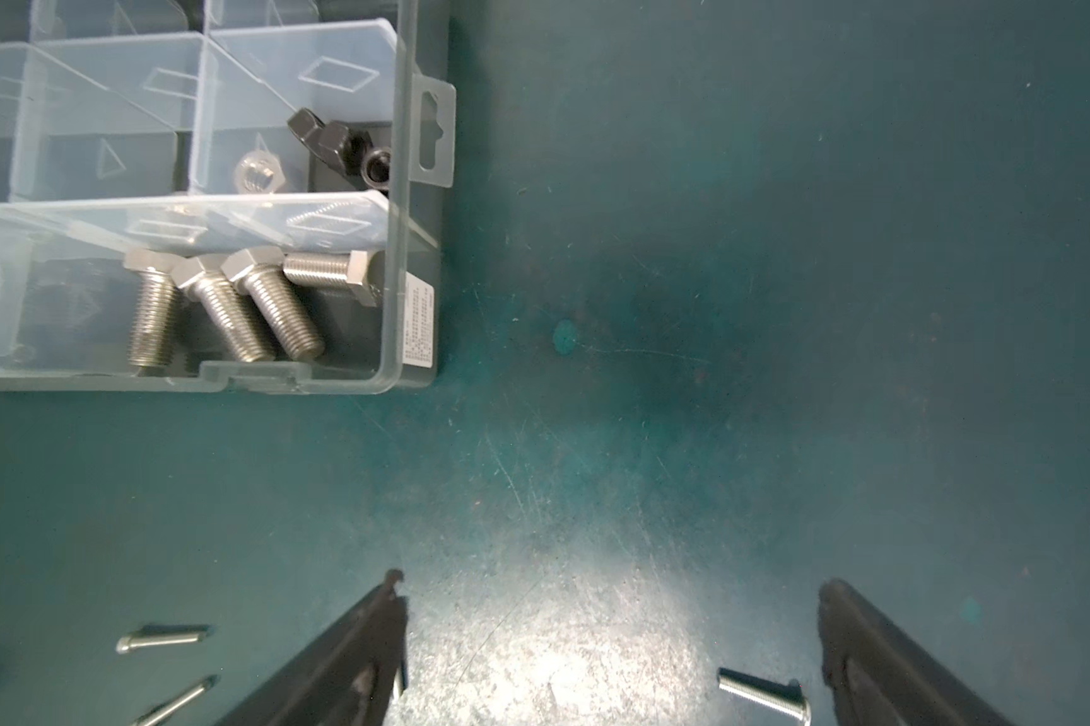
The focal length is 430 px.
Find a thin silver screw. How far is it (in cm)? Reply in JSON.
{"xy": [151, 345], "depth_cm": 19.5}
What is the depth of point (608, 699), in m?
0.190
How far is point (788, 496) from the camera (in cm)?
19.4
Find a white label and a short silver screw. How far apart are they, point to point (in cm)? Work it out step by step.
White label: pixel (420, 292), depth ≈ 18.4 cm
Short silver screw: pixel (251, 266), depth ≈ 19.0 cm
Gap in the image plane ≈ 8.0 cm
Depth gap = 19.0 - 18.4 = 0.6 cm
Straight-line distance = √(gap in the image plane² + depth gap²) = √(8.0² + 0.6²) = 8.0 cm
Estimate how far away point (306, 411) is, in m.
0.211
